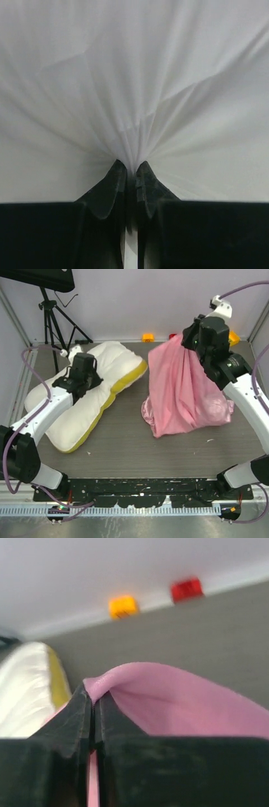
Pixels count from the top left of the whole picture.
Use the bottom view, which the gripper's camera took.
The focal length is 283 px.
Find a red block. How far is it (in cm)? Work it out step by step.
Pixel: (186, 589)
Endpoints: (170, 594), (201, 585)
Apparent span = √((201 - 170)² + (594 - 585)²) = 32 px
Real span ≈ 6.3 cm
Depth = focal length × real span / apparent span = 283 × 6.3 / 32 = 55.7 cm
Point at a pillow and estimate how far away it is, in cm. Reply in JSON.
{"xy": [8, 701], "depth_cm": 56.6}
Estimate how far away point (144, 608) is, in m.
0.626
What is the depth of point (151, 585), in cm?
59.6
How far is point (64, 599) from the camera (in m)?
0.630
